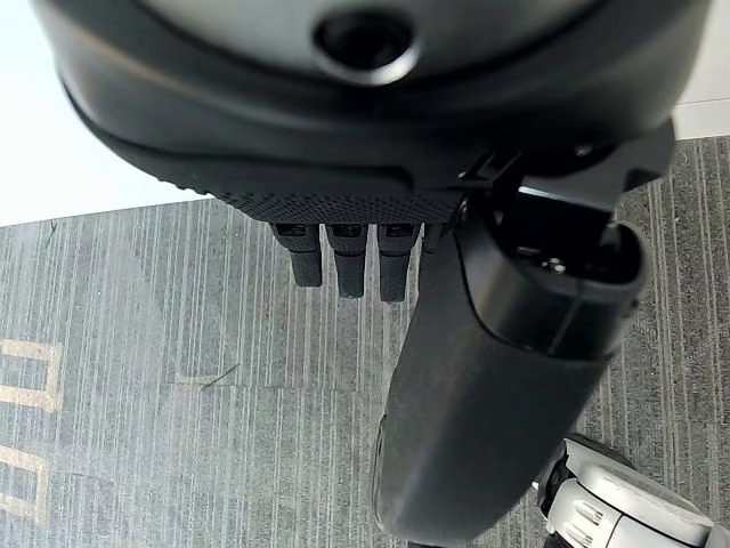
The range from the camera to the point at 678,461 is 0.472 metres.
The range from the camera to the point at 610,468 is 0.298 metres.
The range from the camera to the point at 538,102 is 0.049 metres.
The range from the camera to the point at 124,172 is 0.649 metres.
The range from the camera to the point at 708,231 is 0.489 metres.
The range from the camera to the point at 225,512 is 0.616 metres.
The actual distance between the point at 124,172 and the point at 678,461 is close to 1.023 metres.
